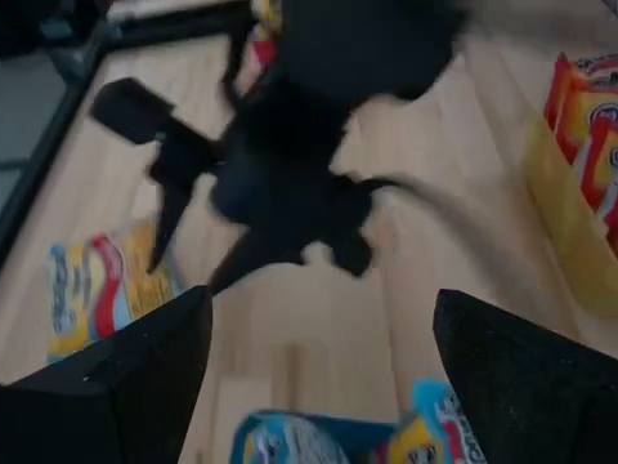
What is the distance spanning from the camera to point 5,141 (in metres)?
1.961

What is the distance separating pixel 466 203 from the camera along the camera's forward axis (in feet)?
1.305

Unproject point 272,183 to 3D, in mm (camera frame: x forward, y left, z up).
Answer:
(179, 16, 21)

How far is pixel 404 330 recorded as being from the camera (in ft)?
1.088

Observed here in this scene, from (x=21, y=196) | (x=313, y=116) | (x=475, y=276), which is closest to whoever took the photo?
(x=313, y=116)

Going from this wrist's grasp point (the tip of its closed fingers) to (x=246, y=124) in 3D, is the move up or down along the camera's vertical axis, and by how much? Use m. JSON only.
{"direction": "up", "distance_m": 0.077}

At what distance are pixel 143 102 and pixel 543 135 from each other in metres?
0.315

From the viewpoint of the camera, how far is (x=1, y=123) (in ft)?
6.720

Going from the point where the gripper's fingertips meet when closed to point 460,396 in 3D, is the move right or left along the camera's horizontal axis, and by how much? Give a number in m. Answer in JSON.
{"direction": "right", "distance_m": 0.028}

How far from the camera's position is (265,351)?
334 millimetres

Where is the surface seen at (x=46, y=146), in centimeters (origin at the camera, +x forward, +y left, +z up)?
(50.9, 33.0, 10.8)

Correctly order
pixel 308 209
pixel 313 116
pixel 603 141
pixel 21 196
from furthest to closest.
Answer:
pixel 21 196, pixel 603 141, pixel 313 116, pixel 308 209

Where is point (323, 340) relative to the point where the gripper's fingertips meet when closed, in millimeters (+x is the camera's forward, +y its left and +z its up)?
(225, -6, -67)

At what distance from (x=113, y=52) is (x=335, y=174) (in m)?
0.603

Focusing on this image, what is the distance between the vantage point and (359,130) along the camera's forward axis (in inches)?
18.66

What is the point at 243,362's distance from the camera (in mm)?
330

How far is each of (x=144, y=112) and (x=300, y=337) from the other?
0.209 meters

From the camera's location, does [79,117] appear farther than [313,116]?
Yes

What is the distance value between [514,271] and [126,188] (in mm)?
401

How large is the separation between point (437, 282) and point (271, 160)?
8.55 inches

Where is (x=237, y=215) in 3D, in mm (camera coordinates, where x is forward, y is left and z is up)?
(197, 34, 8)

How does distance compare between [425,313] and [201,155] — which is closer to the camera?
[201,155]

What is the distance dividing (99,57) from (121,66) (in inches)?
1.88

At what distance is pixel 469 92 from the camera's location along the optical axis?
48.8 cm

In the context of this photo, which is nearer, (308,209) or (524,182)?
(308,209)

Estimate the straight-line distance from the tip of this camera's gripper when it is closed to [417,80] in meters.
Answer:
0.088

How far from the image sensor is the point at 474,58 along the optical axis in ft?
1.717
